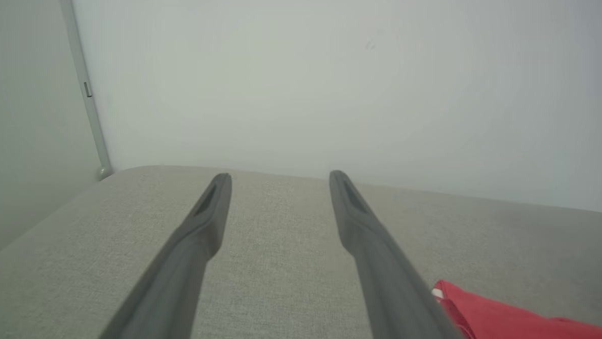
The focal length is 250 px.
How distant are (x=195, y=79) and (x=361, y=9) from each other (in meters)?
0.404

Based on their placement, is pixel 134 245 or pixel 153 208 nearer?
pixel 134 245

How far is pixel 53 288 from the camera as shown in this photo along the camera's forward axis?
23.1cm

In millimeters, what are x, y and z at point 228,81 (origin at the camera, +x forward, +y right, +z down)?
(581, -172, -211)

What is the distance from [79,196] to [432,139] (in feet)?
2.425

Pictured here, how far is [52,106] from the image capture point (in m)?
0.501

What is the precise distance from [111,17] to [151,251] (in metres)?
0.560

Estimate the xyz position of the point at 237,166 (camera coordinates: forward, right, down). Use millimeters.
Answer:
(679, -175, -9)

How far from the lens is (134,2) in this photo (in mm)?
506

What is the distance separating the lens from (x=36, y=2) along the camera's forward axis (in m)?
0.425

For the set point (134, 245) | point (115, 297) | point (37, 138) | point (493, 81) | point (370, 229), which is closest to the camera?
point (370, 229)

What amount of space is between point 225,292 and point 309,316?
86mm

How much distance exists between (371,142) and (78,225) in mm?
588

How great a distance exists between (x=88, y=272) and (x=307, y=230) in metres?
0.252

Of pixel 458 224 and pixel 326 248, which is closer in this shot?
pixel 326 248

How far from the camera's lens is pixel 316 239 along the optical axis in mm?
329

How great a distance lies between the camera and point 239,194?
1.352 ft

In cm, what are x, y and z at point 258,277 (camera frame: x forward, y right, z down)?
(26.8, -4.5, 11.6)

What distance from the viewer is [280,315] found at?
235 millimetres

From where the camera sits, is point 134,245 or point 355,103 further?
point 355,103

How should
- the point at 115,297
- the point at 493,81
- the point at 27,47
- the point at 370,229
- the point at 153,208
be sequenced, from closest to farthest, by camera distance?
the point at 370,229, the point at 115,297, the point at 153,208, the point at 27,47, the point at 493,81

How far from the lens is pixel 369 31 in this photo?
52.3cm

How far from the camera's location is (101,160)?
2.187ft
